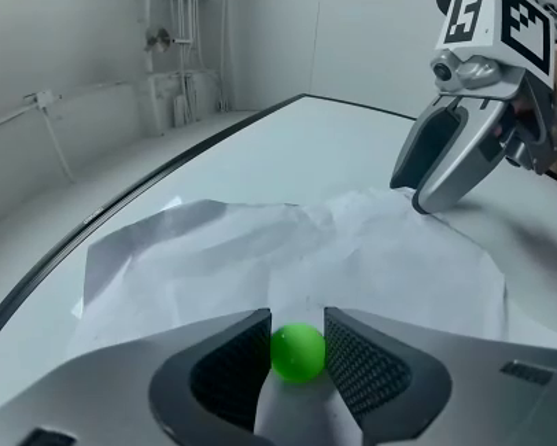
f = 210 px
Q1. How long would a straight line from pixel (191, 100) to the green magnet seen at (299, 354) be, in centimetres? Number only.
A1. 219.8

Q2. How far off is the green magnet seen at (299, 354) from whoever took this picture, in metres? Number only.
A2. 0.106

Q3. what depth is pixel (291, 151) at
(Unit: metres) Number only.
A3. 0.262

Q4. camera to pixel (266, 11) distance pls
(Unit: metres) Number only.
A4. 1.407

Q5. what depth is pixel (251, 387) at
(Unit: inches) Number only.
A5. 3.6

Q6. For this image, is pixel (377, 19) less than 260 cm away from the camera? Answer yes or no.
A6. Yes

